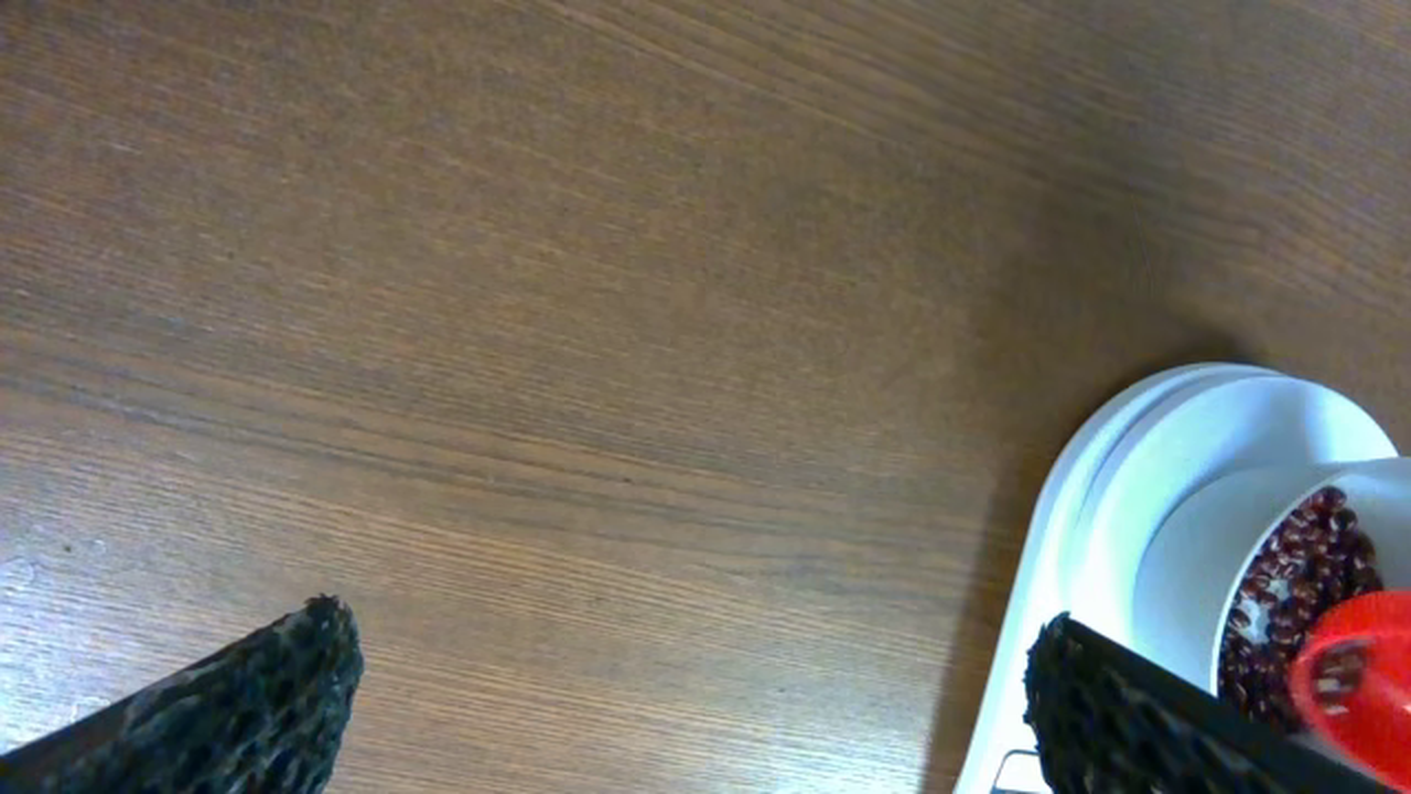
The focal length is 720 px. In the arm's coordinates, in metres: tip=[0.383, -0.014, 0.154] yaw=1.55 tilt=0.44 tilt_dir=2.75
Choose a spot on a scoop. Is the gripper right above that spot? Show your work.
Scoop: at (1350, 676)
Where the gripper would land: (626, 472)
Error right in the picture ≈ 0.220 m
Error up in the picture ≈ -0.055 m
Picture right, in the arm's axes = (cos(yaw), sin(yaw)) = (cos(1.55), sin(1.55)) = (0.021, 1.000)
Picture up, in the arm's axes = (-sin(yaw), cos(yaw)) = (-1.000, 0.021)
Move = error right × picture right + error up × picture up = 0.220 × (0.021, 1.000) + (-0.055) × (-1.000, 0.021) = (0.060, 0.219) m
Goal = tip + move = (0.383, -0.014) + (0.060, 0.219) = (0.443, 0.205) m
Length of the move = √(0.060² + 0.219²) = 0.227 m
Lined up (within 0.02 m)? 0.227 ≥ 0.02, so no
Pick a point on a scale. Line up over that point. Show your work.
Scale: at (1213, 420)
Where the gripper would land: (626, 472)
Error right in the picture ≈ 0.206 m
Error up in the picture ≈ 0.021 m
Picture right, in the arm's axes = (cos(yaw), sin(yaw)) = (cos(1.55), sin(1.55)) = (0.021, 1.000)
Picture up, in the arm's axes = (-sin(yaw), cos(yaw)) = (-1.000, 0.021)
Move = error right × picture right + error up × picture up = 0.206 × (0.021, 1.000) + 0.021 × (-1.000, 0.021) = (-0.017, 0.206) m
Goal = tip + move = (0.383, -0.014) + (-0.017, 0.206) = (0.366, 0.192) m
Length of the move = √((-0.017)² + 0.206²) = 0.207 m
Lined up before moving (within 0.02 m)? 0.207 ≥ 0.02, so no
